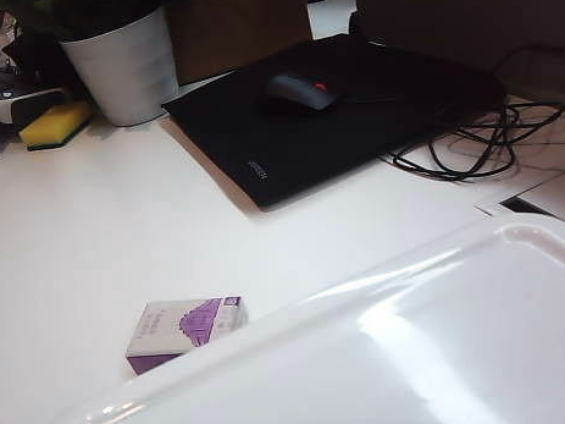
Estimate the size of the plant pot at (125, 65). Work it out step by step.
Real span ~ 12.8 cm
Opposite edges: (113, 31), (144, 119)
Apparent span = sqrt((144 - 113)**2 + (119 - 31)**2) = 93 px
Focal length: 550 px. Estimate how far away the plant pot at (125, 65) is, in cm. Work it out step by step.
Distance from the camera = focal length * real span / apparent span = 550 * 12.8 / 93 = 75.7 cm
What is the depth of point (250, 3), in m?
0.814
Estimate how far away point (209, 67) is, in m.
0.864
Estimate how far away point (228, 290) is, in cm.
44.6
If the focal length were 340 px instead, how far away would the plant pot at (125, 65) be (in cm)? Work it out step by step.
Distance from the camera = focal length * real span / apparent span = 340 * 12.8 / 93 = 46.8 cm
